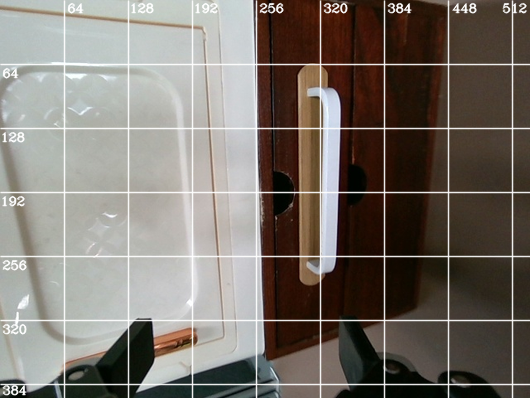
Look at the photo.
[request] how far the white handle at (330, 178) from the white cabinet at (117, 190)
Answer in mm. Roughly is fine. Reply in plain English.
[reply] About 169 mm.
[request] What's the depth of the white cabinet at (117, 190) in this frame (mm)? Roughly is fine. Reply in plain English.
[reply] I'd say 241 mm.
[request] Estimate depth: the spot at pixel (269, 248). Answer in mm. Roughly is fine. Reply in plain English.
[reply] 301 mm from the camera.
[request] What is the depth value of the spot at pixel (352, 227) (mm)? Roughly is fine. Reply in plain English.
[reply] Around 332 mm.
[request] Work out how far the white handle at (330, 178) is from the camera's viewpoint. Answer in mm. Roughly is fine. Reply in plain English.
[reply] It's roughly 270 mm from the lens.
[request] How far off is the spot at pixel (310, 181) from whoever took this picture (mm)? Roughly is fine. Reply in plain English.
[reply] That's 295 mm.
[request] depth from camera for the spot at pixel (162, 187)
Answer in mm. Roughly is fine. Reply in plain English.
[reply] 252 mm from the camera.
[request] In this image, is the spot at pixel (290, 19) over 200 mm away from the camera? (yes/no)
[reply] yes
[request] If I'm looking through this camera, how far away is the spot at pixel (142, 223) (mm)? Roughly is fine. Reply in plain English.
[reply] Somewhere near 254 mm.
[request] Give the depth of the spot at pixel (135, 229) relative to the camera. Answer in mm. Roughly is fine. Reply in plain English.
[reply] 253 mm, roughly.
